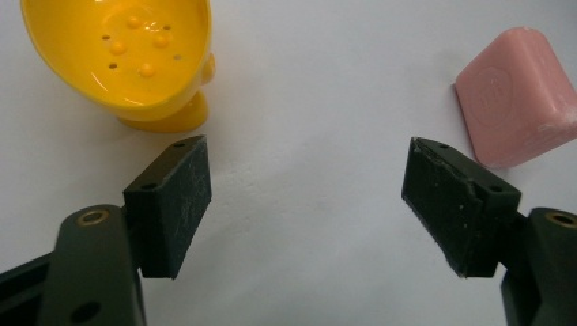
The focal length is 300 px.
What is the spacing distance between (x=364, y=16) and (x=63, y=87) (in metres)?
0.22

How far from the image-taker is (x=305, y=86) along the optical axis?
0.20 metres

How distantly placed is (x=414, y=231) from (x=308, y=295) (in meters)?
0.07

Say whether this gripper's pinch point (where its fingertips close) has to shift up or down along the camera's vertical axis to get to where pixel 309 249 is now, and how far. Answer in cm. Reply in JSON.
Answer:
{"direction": "down", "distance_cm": 4.8}

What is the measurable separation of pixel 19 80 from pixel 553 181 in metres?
0.34

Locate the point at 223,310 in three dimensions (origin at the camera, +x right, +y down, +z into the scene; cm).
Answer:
(-2.9, 6.5, 13.0)

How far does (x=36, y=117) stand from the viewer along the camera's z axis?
0.505 feet

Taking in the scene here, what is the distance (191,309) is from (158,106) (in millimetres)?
88

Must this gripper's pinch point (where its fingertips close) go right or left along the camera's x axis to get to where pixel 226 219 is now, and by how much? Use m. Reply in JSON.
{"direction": "left", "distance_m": 0.036}

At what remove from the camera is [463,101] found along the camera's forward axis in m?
0.21

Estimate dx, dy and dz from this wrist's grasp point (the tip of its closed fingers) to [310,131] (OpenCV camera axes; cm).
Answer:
(0.9, -1.5, 7.4)

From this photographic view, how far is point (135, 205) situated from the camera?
7.3cm

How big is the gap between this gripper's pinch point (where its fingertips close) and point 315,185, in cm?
6.1

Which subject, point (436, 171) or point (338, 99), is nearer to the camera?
point (436, 171)

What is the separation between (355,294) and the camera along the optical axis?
0.14 metres

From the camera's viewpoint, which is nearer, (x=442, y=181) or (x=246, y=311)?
(x=442, y=181)

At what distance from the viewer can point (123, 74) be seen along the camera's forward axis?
148 millimetres

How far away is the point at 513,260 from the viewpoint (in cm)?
7.0

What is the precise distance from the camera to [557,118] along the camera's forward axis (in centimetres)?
15.0

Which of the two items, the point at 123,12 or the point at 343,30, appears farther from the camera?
the point at 343,30

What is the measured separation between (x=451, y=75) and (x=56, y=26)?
0.830 feet

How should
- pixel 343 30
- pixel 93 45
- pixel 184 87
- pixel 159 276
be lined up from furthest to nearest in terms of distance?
1. pixel 343 30
2. pixel 93 45
3. pixel 184 87
4. pixel 159 276

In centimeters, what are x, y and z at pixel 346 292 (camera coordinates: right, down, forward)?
(2.8, 6.3, 14.3)

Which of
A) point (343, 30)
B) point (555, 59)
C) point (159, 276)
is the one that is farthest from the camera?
point (343, 30)

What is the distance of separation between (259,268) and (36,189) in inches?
4.41

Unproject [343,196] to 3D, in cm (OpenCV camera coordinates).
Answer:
(3.1, 1.9, 16.6)

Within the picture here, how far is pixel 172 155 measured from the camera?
9.1 centimetres
